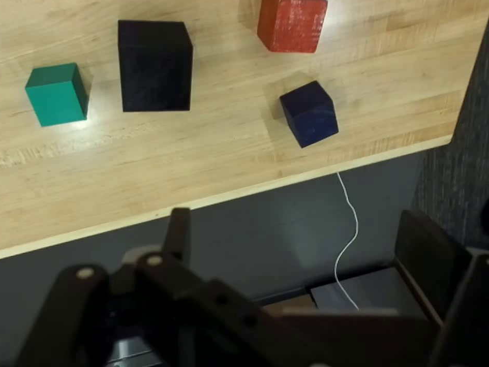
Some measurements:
Compute the depth of the red block at [292, 23] in camera coordinates.
Answer: 360 millimetres
How long is the black block at [156, 67] physically?
Answer: 92 millimetres
Let me know the depth of the dark blue block at [310, 114].
Answer: 438 millimetres
